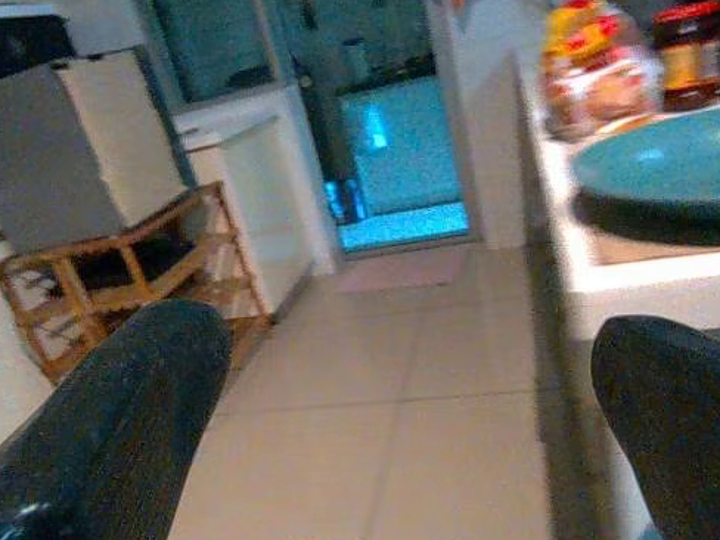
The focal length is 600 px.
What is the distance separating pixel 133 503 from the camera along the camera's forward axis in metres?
0.068

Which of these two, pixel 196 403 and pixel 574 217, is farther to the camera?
pixel 574 217

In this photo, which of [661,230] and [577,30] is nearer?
[661,230]

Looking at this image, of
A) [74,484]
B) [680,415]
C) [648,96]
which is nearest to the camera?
[74,484]

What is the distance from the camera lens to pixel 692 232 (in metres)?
0.344

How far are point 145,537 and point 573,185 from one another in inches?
18.15

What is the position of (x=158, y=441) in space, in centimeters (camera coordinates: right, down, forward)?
(-2.5, 2.1, 7.4)

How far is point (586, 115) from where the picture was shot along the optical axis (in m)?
0.613

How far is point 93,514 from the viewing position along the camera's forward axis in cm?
6.0

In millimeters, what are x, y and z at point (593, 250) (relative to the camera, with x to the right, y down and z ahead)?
(141, -12, 362)

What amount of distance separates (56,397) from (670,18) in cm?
72.5

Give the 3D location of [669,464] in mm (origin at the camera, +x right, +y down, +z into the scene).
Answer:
(42, 27, 81)

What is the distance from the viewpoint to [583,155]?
46.5 centimetres

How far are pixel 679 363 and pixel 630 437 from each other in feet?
0.060

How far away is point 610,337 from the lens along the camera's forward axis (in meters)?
0.099

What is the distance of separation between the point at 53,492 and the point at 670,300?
315mm

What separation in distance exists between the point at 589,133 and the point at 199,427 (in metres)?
0.612

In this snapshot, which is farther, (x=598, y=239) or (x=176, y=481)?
(x=598, y=239)

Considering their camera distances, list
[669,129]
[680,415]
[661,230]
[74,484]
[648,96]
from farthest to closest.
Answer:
[648,96], [669,129], [661,230], [680,415], [74,484]

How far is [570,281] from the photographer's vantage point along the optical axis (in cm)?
33.4

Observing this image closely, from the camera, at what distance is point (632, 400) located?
0.301 feet

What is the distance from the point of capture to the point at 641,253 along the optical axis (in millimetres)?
341

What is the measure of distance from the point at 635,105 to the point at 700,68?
0.311 feet
